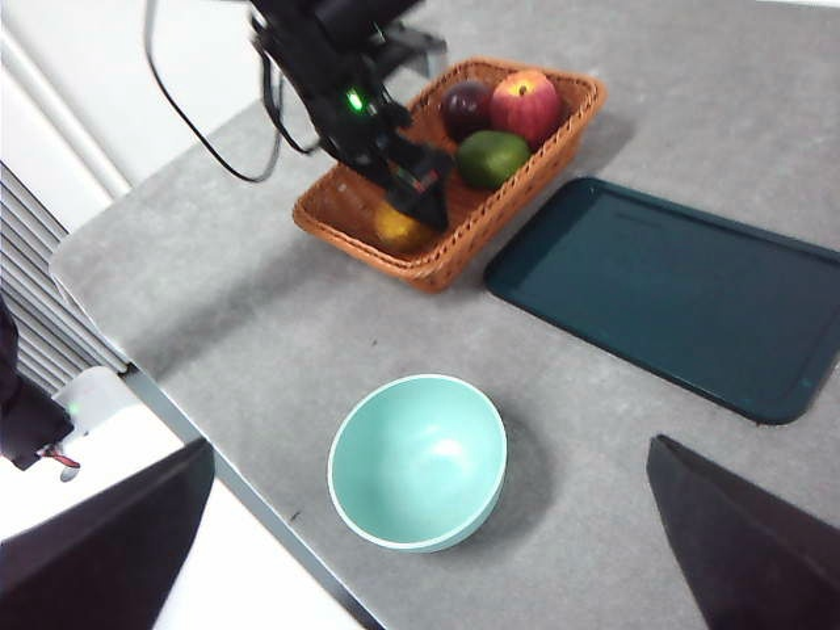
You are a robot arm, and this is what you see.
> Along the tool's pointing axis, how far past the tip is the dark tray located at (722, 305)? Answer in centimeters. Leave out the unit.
32.2
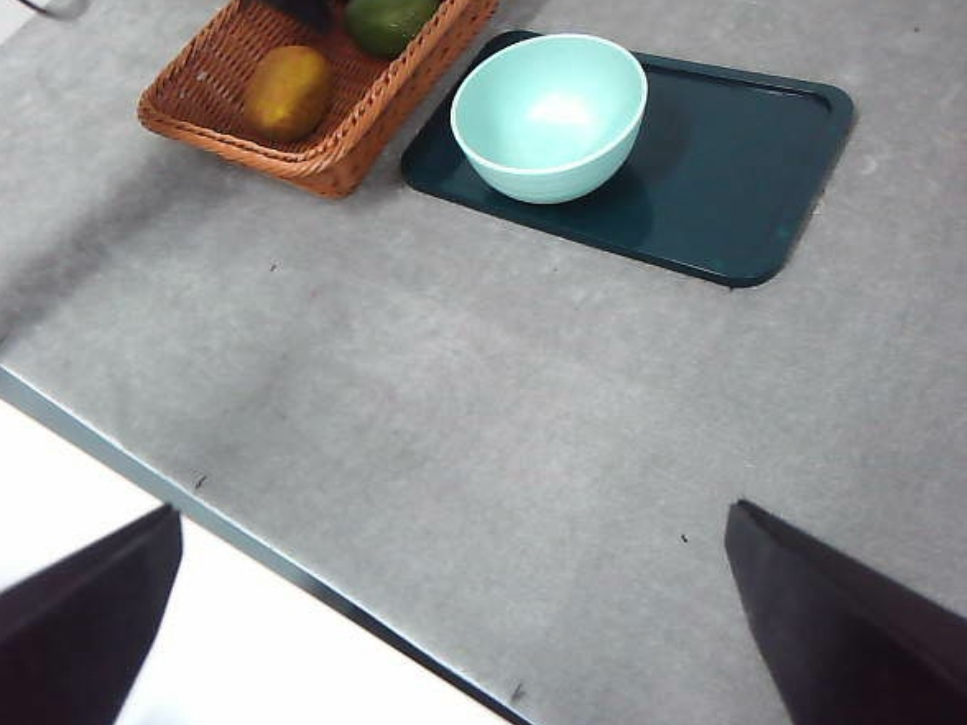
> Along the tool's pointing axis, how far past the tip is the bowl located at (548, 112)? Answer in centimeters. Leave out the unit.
42.4
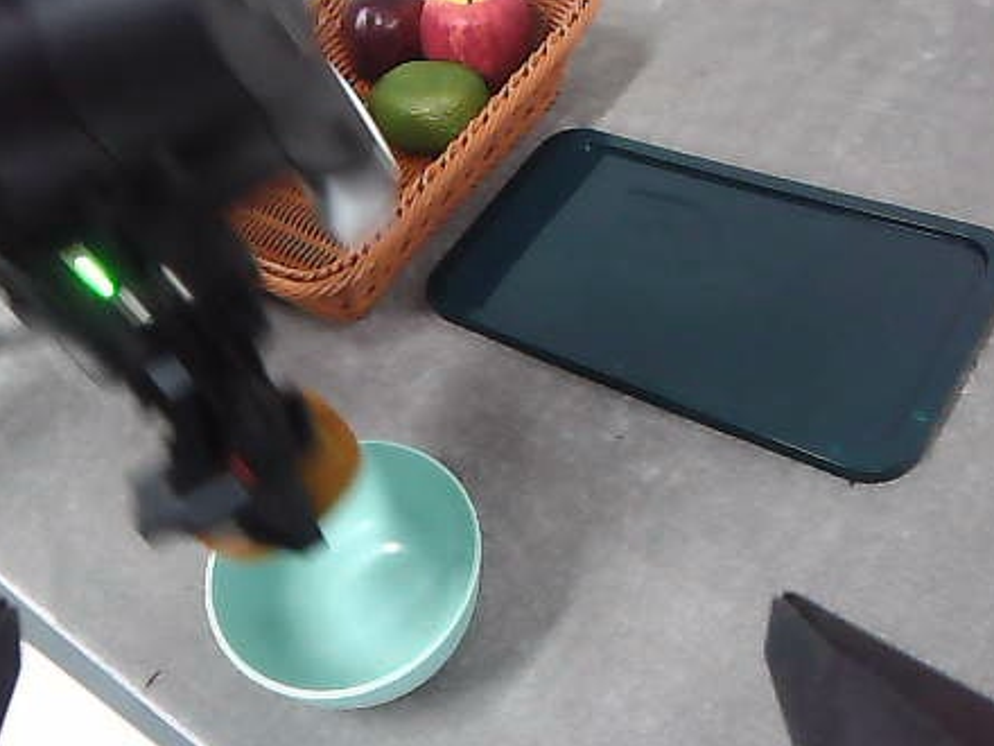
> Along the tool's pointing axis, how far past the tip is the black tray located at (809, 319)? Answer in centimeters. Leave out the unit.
37.9
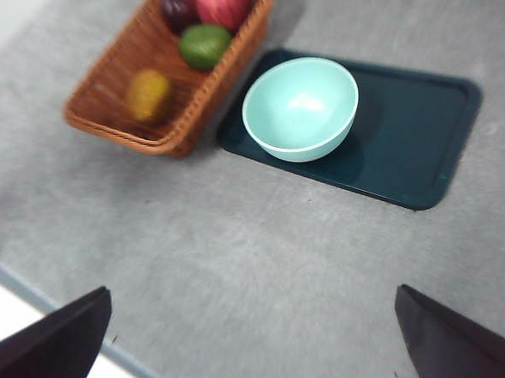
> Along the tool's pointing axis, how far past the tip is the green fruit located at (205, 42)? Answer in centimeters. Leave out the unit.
41.8
